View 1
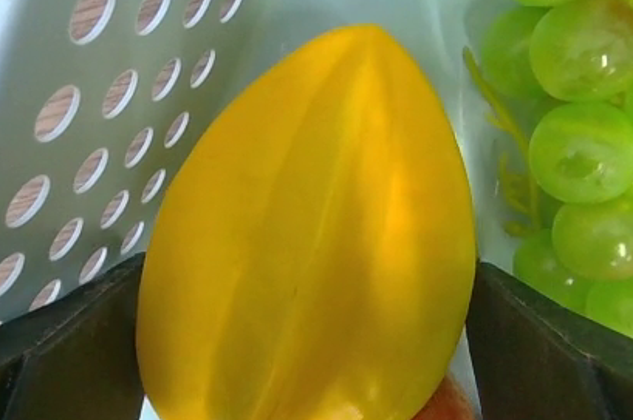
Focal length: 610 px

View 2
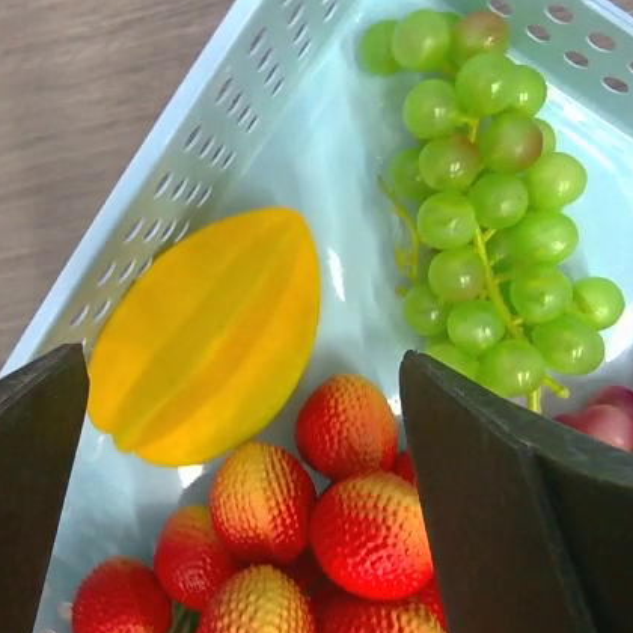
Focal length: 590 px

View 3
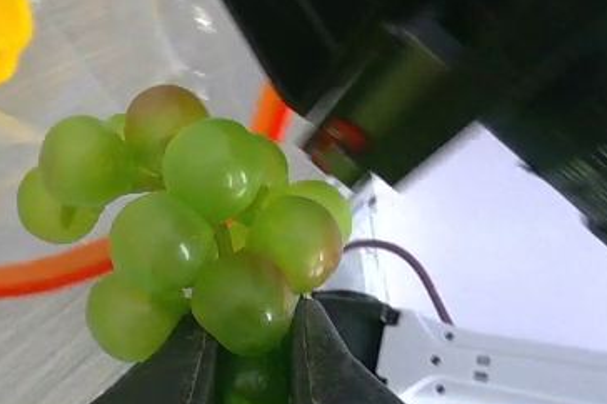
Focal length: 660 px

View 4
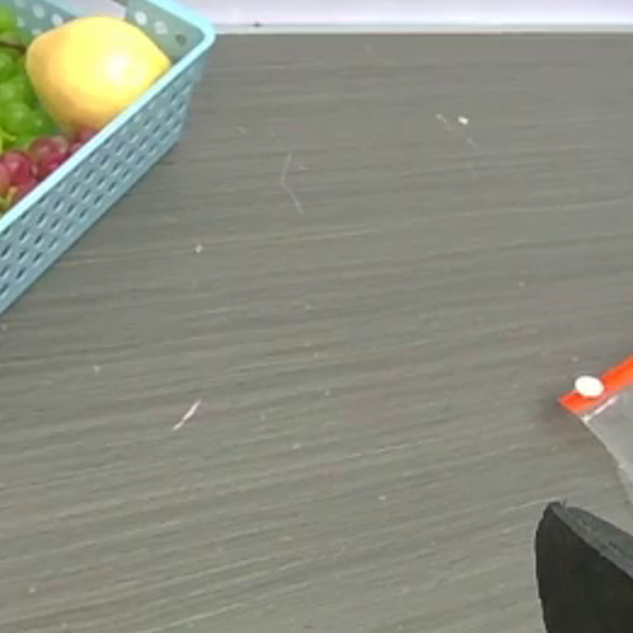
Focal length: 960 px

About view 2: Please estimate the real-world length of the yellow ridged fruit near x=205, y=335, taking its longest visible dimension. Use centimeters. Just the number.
10.0
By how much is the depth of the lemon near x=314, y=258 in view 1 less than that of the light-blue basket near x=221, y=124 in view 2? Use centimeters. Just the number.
7.4
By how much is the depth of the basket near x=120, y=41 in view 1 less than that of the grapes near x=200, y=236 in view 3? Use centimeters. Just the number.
3.4
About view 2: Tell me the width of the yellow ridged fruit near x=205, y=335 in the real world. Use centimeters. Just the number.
6.5
